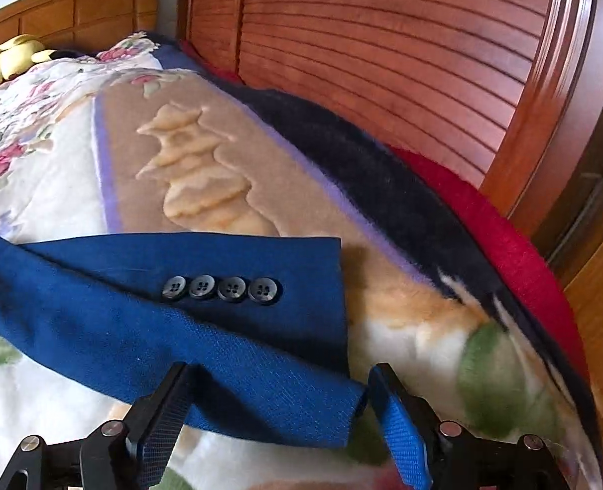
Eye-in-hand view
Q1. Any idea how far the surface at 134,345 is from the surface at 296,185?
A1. ~15 cm

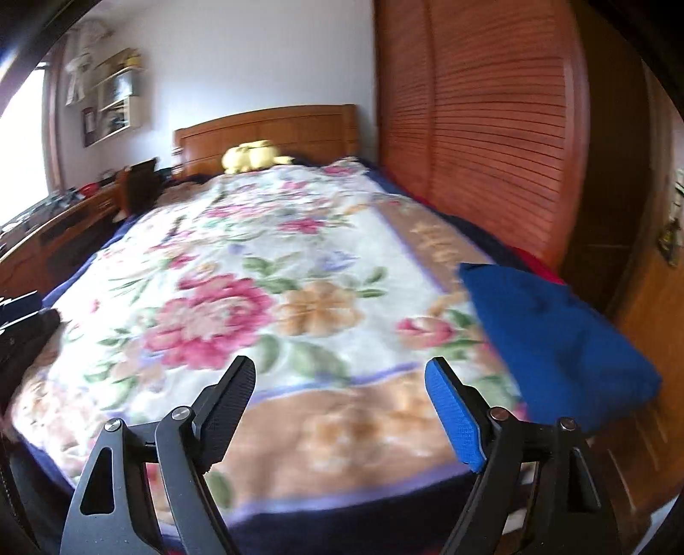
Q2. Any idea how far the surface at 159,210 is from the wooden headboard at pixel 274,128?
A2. ~118 cm

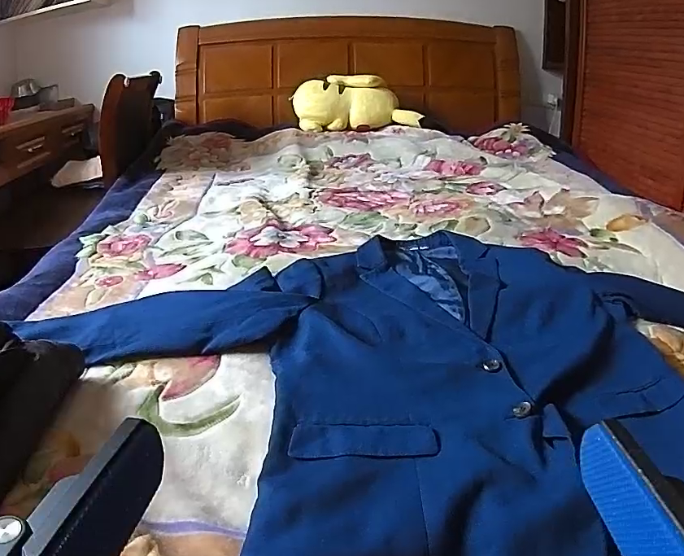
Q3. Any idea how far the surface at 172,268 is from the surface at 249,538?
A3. ~59 cm

